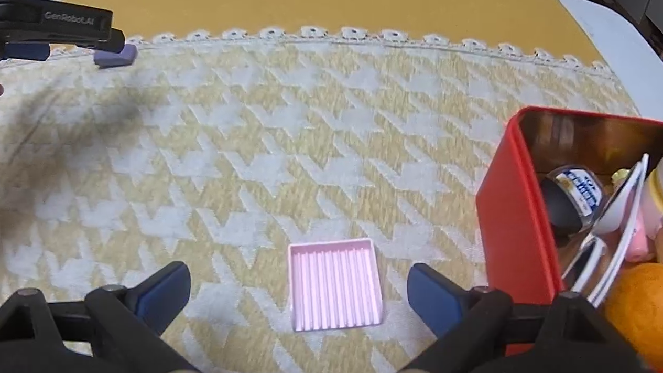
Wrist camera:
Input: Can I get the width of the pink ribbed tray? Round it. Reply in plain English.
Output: Close to 2 inches.
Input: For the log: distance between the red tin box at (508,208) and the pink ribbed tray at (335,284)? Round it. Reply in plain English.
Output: Somewhere around 4 inches.
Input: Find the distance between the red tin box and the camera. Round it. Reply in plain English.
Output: 6 inches from the camera.
